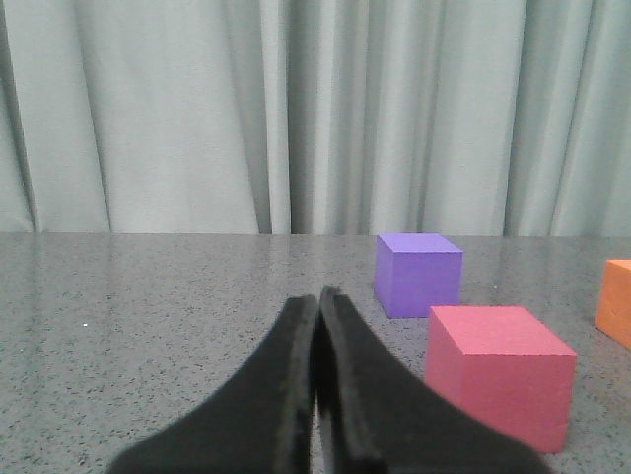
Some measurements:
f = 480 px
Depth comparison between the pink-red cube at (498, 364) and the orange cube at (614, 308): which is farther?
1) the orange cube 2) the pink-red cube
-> 1
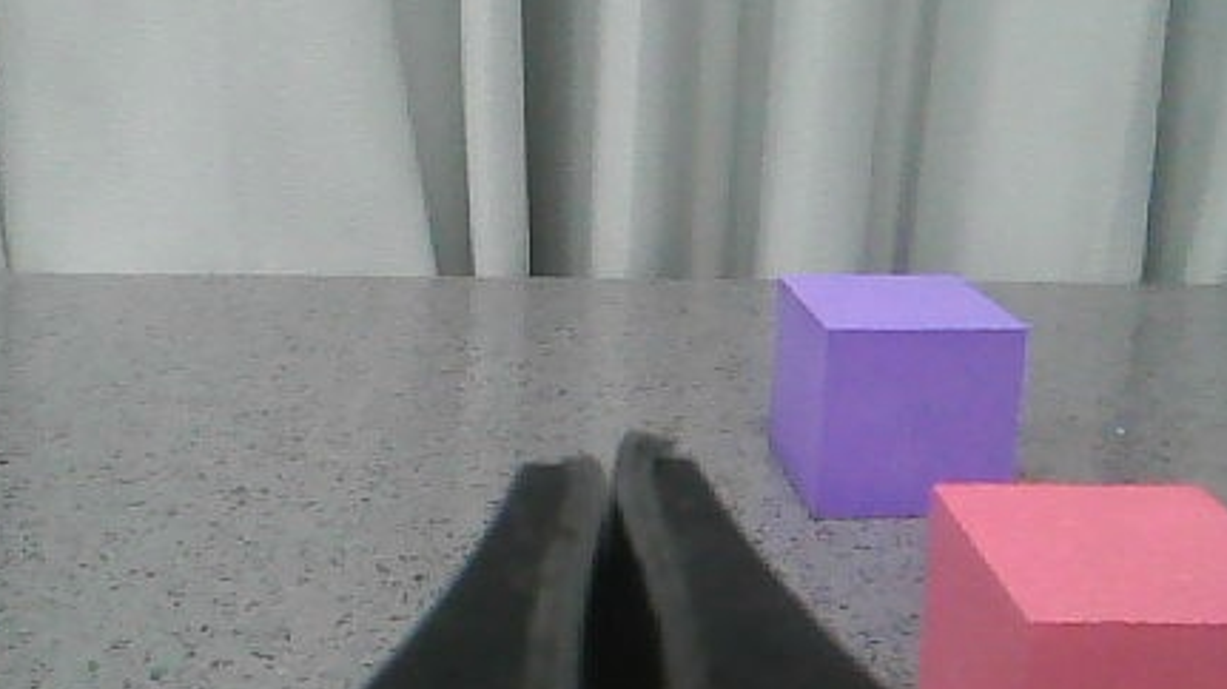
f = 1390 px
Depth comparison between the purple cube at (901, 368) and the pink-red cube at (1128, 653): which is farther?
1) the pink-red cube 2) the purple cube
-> 2
